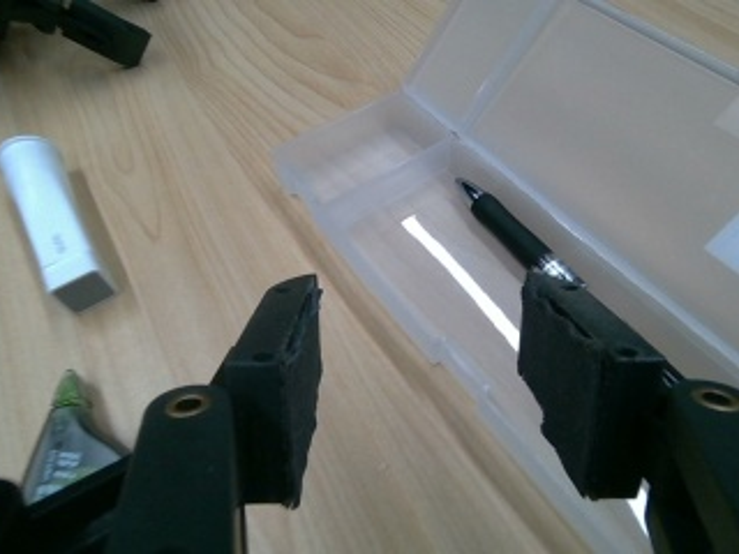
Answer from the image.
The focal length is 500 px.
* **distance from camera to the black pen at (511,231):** 204 millimeters
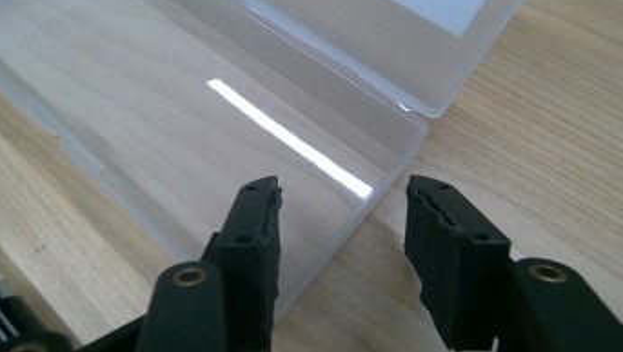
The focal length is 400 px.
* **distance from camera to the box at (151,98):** 136 millimeters
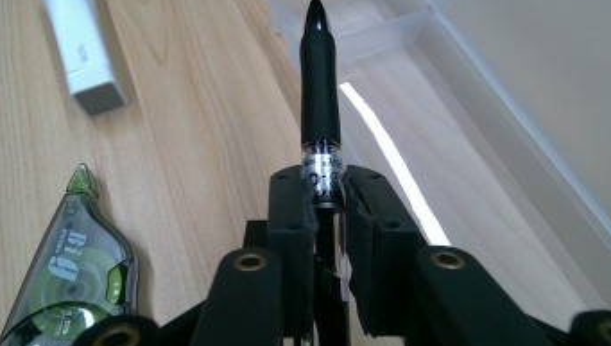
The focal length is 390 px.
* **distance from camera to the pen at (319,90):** 105 millimeters
